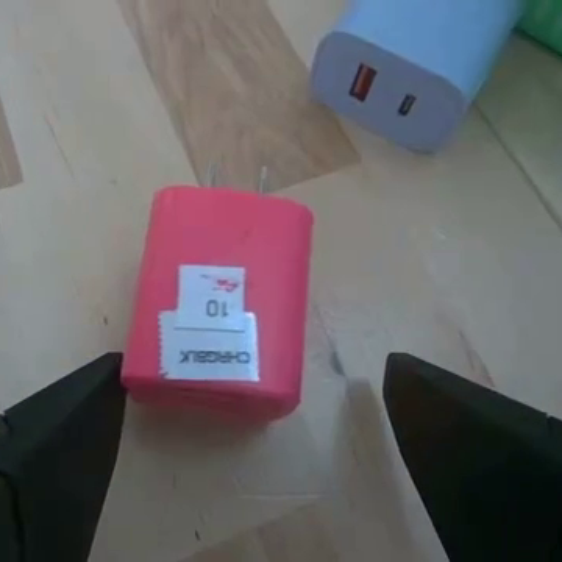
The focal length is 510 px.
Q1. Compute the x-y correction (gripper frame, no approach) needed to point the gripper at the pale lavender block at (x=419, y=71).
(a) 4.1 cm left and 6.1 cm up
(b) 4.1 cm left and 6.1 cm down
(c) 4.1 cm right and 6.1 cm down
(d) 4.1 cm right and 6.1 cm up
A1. (d)

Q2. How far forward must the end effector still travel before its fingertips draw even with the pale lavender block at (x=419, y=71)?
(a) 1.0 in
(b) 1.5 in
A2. (b)

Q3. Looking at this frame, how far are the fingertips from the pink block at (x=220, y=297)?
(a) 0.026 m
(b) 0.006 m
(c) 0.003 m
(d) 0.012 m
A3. (a)

